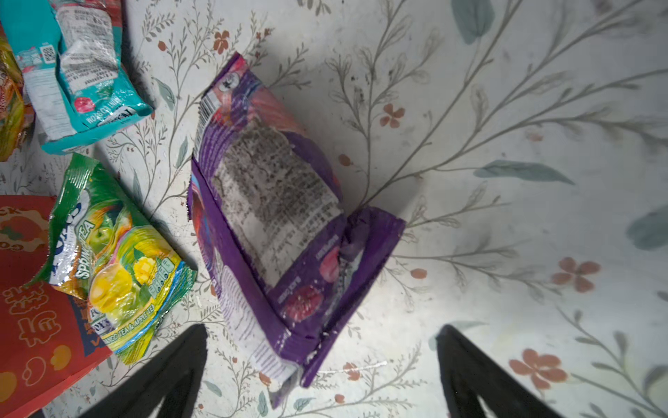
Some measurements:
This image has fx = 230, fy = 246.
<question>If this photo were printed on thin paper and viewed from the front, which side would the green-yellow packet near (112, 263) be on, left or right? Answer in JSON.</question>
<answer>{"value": "left"}</answer>
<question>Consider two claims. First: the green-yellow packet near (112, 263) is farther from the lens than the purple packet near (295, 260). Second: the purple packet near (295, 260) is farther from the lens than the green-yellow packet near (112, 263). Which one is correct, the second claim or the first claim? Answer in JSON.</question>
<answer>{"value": "the first claim"}</answer>
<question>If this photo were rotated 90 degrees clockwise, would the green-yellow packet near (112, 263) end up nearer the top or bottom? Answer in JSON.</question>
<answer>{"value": "top"}</answer>
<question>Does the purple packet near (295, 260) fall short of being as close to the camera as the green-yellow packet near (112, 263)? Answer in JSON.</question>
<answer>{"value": "no"}</answer>
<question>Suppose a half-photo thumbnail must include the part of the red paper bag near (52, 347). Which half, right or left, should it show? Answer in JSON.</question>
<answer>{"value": "left"}</answer>
